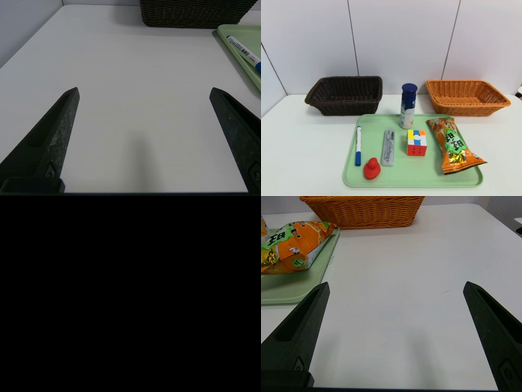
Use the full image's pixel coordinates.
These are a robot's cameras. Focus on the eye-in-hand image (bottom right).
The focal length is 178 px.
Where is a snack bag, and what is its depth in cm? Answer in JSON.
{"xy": [287, 249], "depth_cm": 26.6}
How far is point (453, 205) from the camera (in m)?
0.544
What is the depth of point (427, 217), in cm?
47.6
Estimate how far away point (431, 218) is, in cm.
46.9
